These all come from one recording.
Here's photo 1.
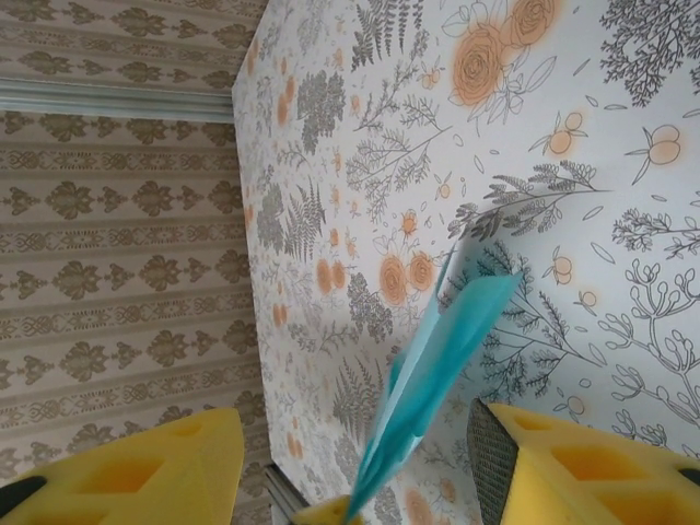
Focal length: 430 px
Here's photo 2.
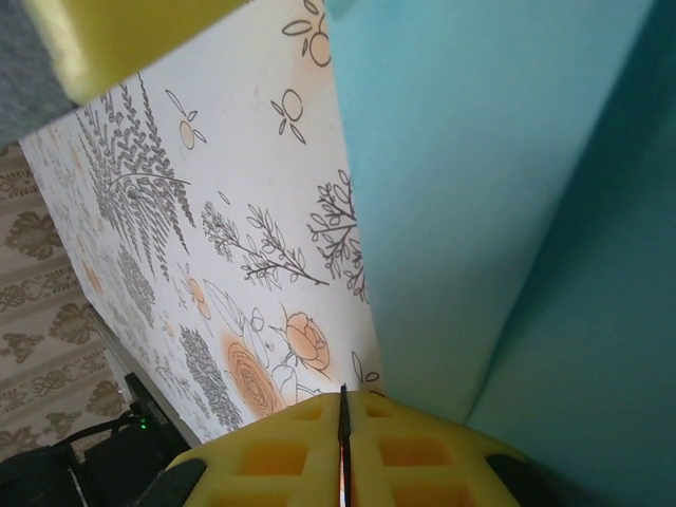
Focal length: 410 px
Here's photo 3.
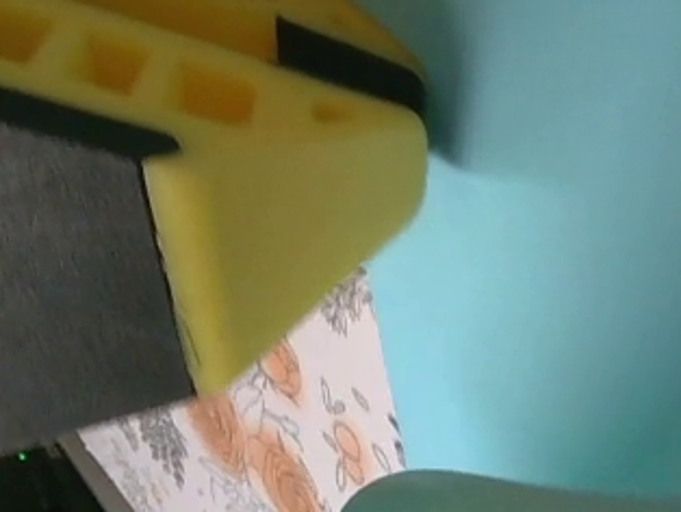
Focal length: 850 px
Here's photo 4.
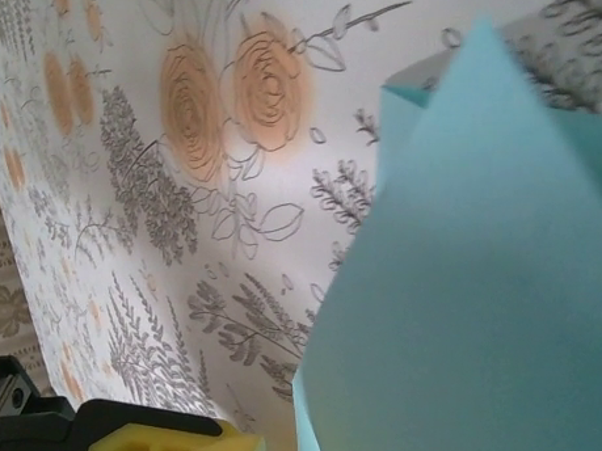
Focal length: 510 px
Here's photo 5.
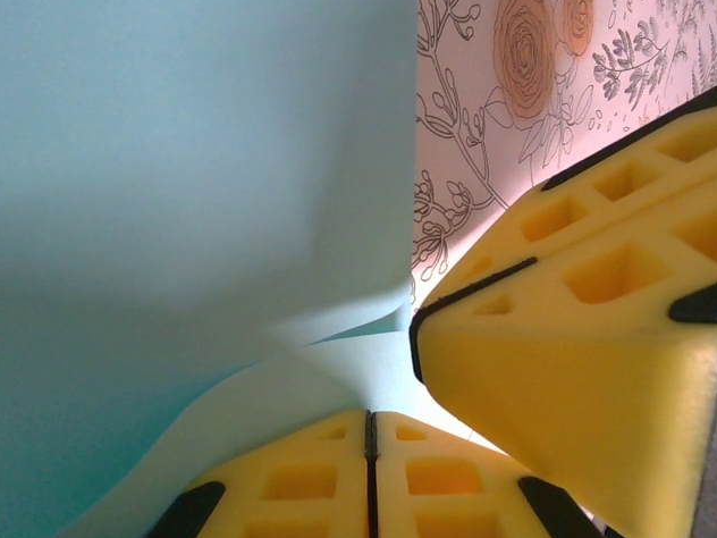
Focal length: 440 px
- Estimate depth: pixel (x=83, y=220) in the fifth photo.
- Approx. 2.1 in.
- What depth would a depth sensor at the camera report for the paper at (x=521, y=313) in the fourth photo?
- Approx. 2.5 in.
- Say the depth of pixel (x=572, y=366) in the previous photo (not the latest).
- Approx. 2.4 in.
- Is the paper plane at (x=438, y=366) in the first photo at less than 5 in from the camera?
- No.
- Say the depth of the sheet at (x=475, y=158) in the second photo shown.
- Approx. 2.0 in.
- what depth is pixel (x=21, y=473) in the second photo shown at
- Approx. 12.5 in.
